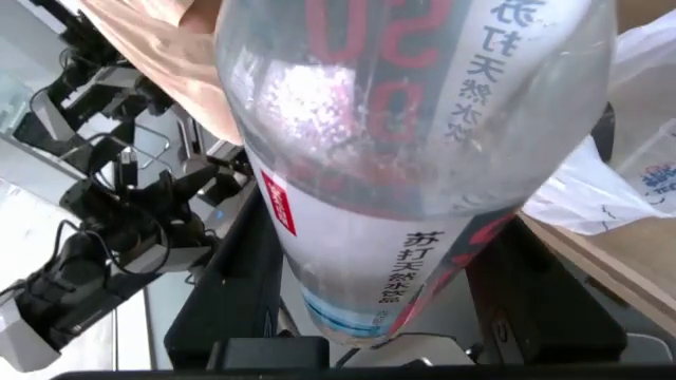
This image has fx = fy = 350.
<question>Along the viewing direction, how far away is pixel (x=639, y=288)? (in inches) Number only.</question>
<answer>16.1</answer>
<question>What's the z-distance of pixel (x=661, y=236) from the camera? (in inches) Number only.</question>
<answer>16.2</answer>
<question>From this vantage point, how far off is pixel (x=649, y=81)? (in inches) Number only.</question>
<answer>17.2</answer>
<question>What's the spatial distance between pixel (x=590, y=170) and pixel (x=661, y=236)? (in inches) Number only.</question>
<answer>4.5</answer>
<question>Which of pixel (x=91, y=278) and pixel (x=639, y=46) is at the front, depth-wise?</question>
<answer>pixel (x=639, y=46)</answer>
